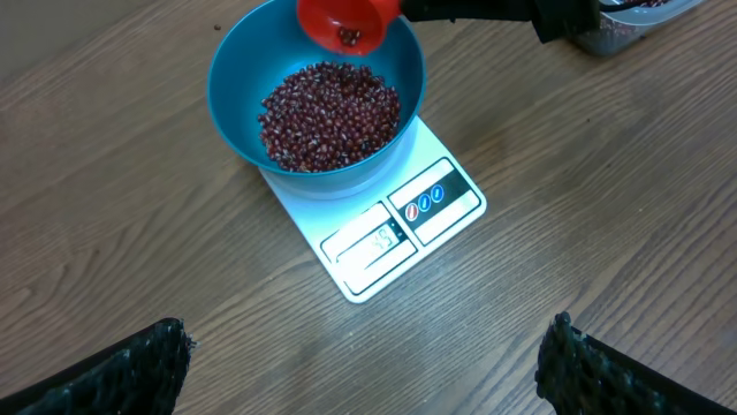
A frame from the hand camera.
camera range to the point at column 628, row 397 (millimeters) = 67
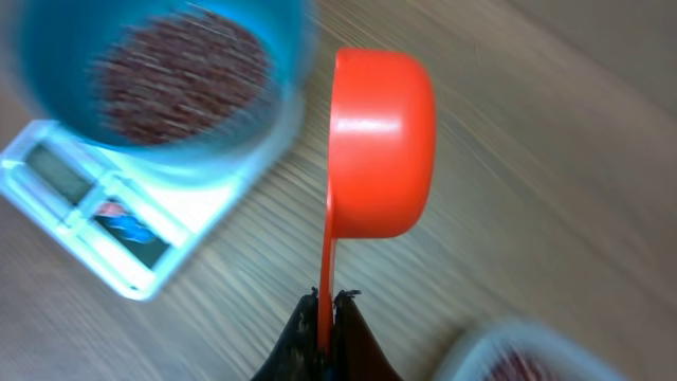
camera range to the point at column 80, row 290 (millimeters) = 251
